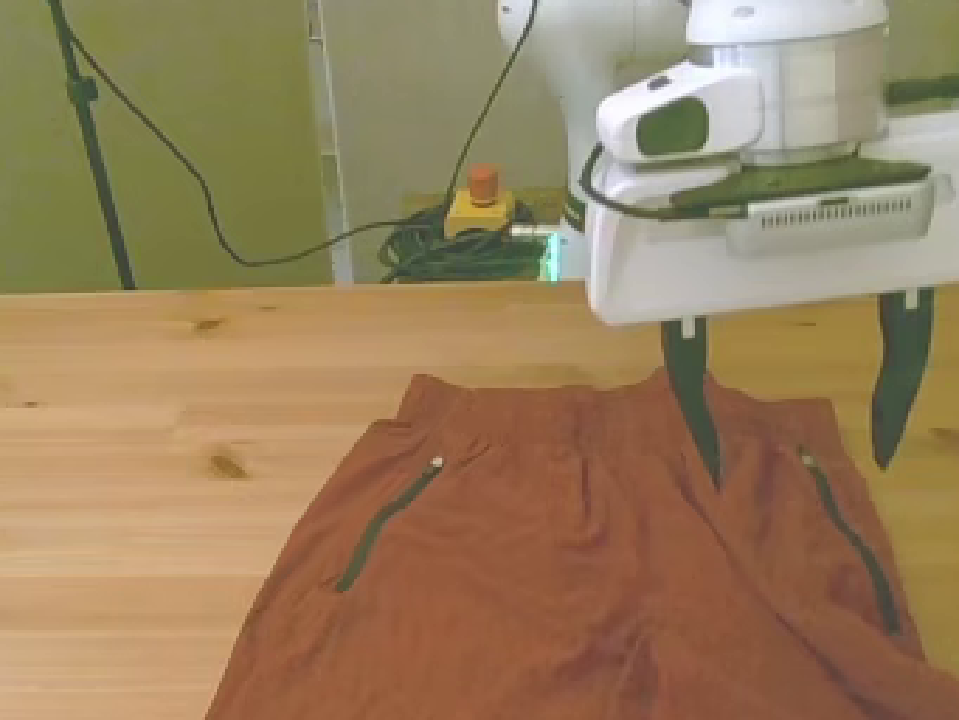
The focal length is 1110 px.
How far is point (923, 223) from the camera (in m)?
0.501
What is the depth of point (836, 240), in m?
0.505
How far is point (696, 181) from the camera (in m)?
0.486
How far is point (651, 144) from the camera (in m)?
0.476
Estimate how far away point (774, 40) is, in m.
0.451
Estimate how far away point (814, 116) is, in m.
0.460
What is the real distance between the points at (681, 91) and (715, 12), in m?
0.035
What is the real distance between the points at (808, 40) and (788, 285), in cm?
11.0
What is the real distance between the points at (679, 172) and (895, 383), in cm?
15.6
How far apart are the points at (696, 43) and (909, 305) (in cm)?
16.2
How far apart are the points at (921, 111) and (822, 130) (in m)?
0.068
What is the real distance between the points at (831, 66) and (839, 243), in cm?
8.7
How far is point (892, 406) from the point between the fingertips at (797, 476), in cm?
6.0
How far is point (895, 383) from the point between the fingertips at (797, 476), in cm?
6.9
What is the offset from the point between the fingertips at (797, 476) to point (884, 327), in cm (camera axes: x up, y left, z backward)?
7.5, -2.9, 4.2
